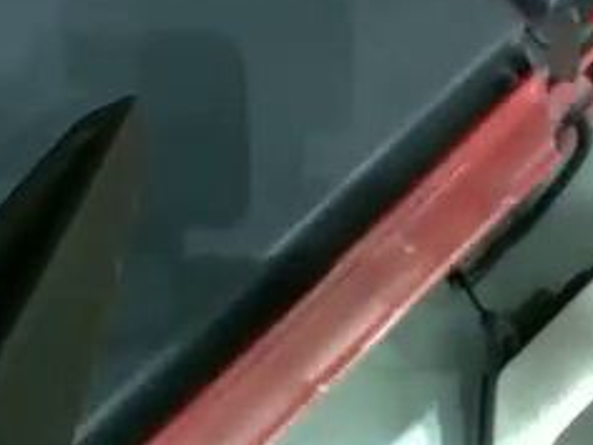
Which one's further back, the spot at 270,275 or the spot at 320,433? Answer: The spot at 320,433
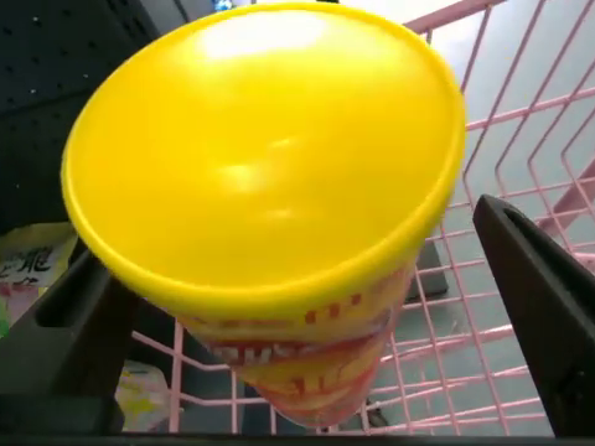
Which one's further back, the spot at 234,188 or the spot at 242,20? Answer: The spot at 242,20
